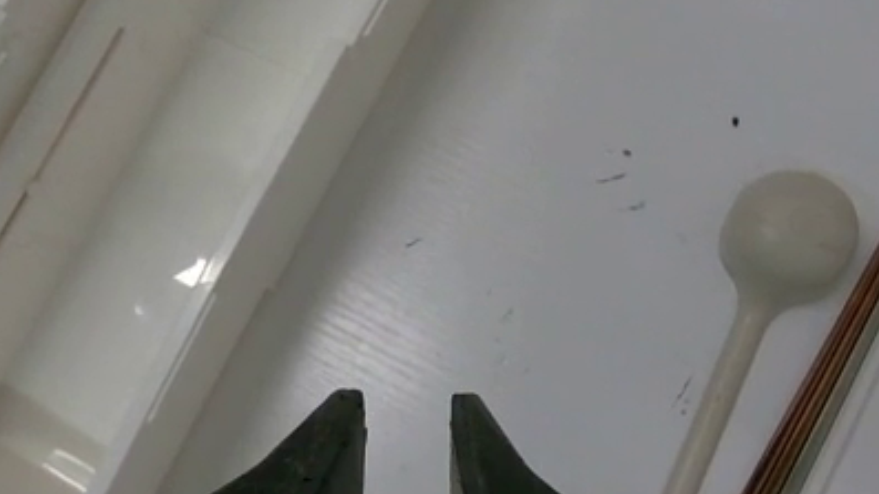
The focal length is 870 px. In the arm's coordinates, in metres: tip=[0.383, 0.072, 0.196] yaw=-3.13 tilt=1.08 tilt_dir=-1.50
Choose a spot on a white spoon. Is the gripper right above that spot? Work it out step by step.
White spoon: at (789, 238)
Going straight down, the gripper lands at: (484, 449)
Offset right in the picture ≈ 0.110 m
Offset up in the picture ≈ 0.071 m
Picture right, in the arm's axes = (cos(yaw), sin(yaw)) = (cos(-3.13), sin(-3.13)) = (-1.000, -0.012)
Picture up, in the arm's axes = (-sin(yaw), cos(yaw)) = (0.012, -1.000)
Move = offset right · picture right + offset up · picture up = 0.110 · (-1.000, -0.012) + 0.071 · (0.012, -1.000) = (-0.109, -0.072) m
Goal = tip + move = (0.383, 0.072) + (-0.109, -0.072) = (0.274, 0.000) m
Length of the move = √((-0.109)² + (-0.072)²) = 0.131 m
Lined up (within 0.02 m)? 0.131 ≥ 0.02, so no
